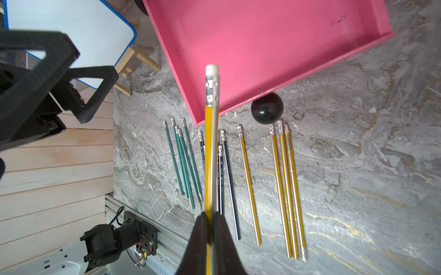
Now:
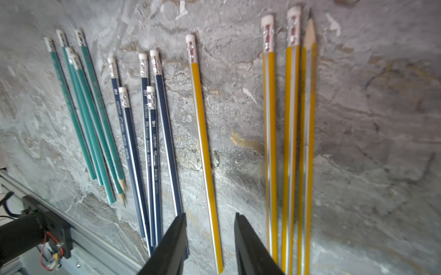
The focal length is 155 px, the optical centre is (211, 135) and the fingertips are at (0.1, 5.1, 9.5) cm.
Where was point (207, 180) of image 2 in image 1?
[249, 190]
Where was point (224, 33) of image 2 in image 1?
[254, 125]
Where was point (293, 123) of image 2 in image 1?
[285, 162]
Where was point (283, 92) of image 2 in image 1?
[280, 149]
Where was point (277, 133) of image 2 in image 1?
[280, 166]
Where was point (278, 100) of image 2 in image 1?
[278, 152]
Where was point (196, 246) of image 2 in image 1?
[245, 231]
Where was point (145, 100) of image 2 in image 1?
[217, 152]
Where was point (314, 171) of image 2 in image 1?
[298, 183]
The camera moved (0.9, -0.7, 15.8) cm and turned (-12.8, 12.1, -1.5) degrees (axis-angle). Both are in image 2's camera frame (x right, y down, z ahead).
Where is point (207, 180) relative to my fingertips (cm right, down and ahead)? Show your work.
Same point in image 1: (249, 190)
Lens distortion: small, but non-square pixels can throw off triangulation
Depth by eye ≈ 13.0 cm
Right of the camera ≈ -0.4 cm
Down from the camera ≈ 3.5 cm
From the fingertips = (right, down, depth) - fingertips = (-0.4, 3.5, 13.0) - (0.1, 5.1, 9.5) = (-0.5, -1.6, 3.5) cm
Would the fingertips close on that exact spot? no
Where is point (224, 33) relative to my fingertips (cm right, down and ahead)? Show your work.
Same point in image 1: (254, 125)
Lens distortion: small, but non-square pixels can throw off triangulation
Depth by eye ≈ 11.0 cm
Right of the camera ≈ 0.9 cm
Down from the camera ≈ -6.8 cm
From the fingertips = (right, down, depth) - fingertips = (0.9, -6.8, 11.0) - (0.1, 5.1, 9.5) = (0.8, -11.9, 1.5) cm
Would the fingertips close on that exact spot? no
